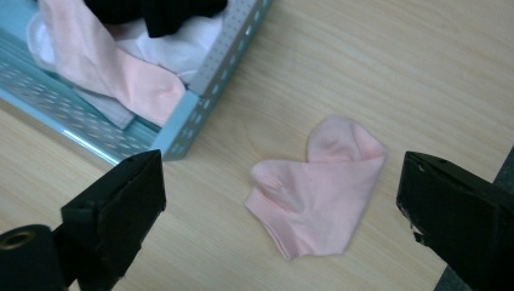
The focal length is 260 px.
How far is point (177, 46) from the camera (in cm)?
22.4
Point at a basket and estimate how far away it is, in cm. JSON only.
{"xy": [34, 92], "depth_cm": 20.9}
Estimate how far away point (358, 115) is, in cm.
23.9
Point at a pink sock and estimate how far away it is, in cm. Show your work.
Location: (309, 197)
Opposite edges: (269, 231), (382, 145)
Span in pixels = √((382 − 269)² + (231 − 145)²) = 142 px
Real span ≈ 12.5 cm
Depth = focal length × real span ÷ span in pixels = 260 × 12.5 ÷ 142 = 22.9 cm
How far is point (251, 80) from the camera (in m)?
0.248
